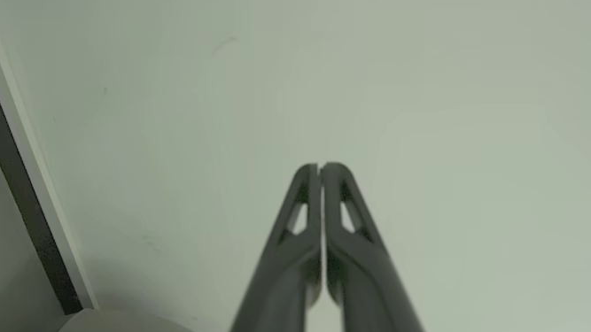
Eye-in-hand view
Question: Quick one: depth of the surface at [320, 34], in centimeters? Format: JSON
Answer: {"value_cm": 54.6}

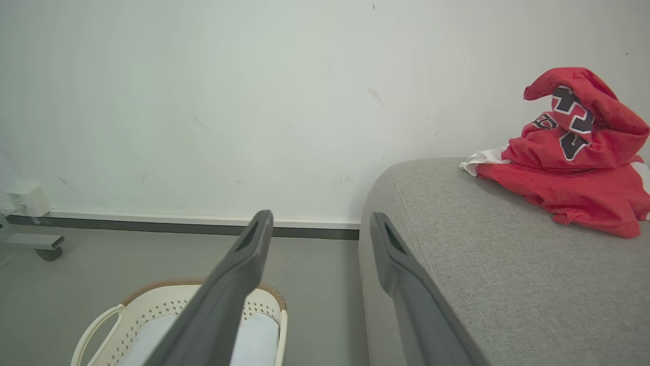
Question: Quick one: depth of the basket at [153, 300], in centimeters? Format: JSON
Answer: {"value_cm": 46.3}

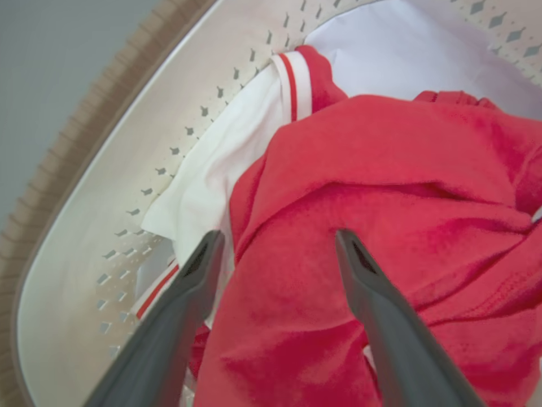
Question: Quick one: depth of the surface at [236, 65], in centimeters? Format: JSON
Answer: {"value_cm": 15.2}

